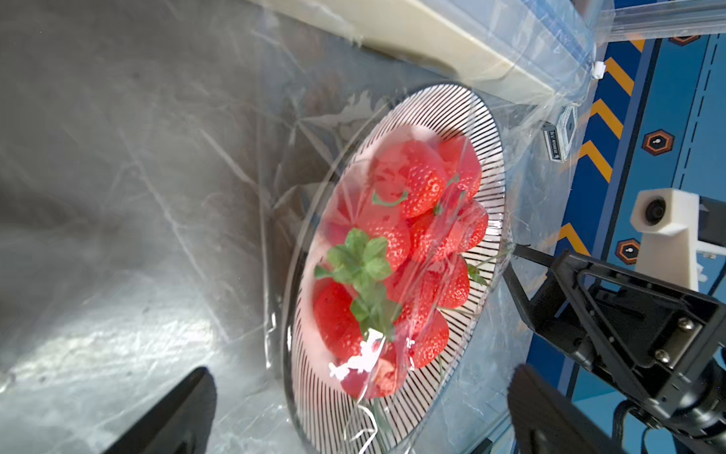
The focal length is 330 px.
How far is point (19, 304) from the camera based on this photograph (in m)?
0.095

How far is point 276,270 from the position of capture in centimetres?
15.7

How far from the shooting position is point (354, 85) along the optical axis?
0.165 meters

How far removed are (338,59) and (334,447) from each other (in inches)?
6.85

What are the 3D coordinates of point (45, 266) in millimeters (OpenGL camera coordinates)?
(-93, -10, -97)

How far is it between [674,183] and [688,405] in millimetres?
531

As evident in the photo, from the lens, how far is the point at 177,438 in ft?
0.256

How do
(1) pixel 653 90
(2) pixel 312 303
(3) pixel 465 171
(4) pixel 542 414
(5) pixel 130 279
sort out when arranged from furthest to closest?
(1) pixel 653 90, (3) pixel 465 171, (2) pixel 312 303, (5) pixel 130 279, (4) pixel 542 414

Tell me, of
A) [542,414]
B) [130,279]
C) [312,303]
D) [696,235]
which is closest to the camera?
[542,414]

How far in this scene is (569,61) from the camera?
215 mm

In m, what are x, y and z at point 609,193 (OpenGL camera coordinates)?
(0.486, 0.063, -0.638)

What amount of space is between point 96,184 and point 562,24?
24.3cm

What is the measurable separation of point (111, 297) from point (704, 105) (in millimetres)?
855

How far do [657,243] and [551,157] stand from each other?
0.234 m

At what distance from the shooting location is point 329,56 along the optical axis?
0.149m

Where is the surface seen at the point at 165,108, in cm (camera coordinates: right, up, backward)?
(-6.6, 3.8, -10.8)

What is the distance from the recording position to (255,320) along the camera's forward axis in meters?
0.156

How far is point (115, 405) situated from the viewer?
0.122 metres

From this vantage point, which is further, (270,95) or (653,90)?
(653,90)

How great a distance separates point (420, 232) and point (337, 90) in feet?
0.257

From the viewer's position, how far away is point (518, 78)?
0.194m

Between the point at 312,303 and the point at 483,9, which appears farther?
the point at 312,303

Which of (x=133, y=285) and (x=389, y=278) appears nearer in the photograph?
(x=133, y=285)
